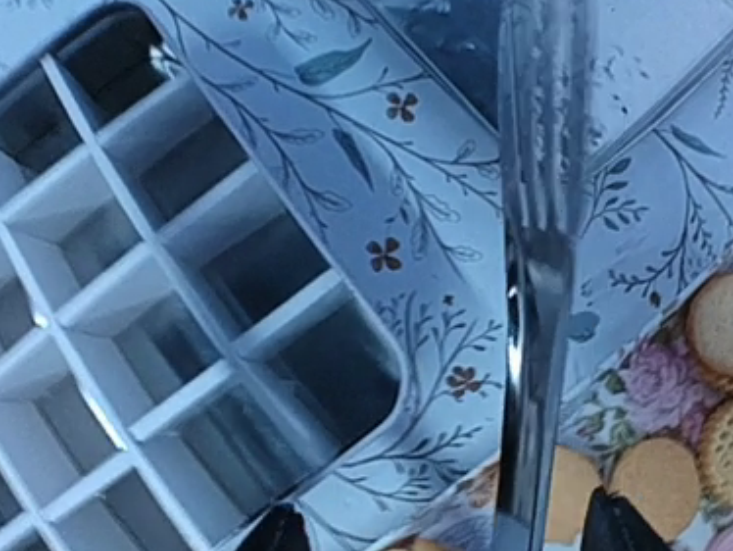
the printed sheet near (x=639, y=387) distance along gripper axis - 5.1 inches.
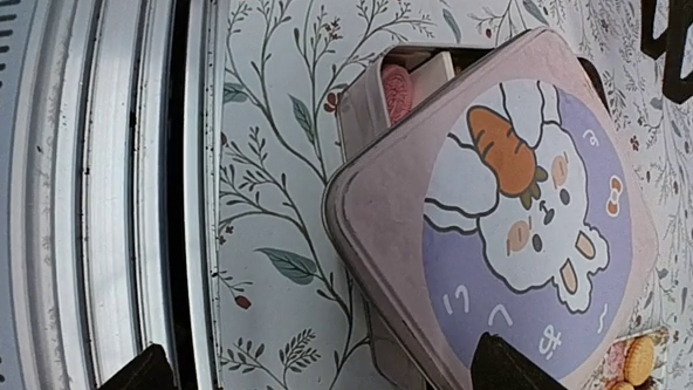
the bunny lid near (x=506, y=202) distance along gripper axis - 3.3 inches.
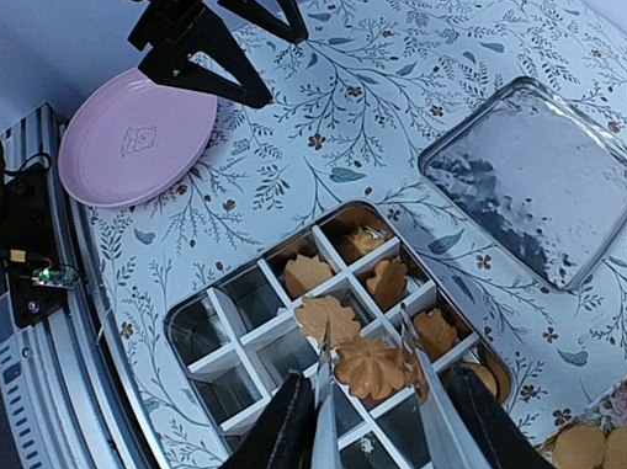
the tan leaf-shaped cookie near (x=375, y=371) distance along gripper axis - 3.8 inches.
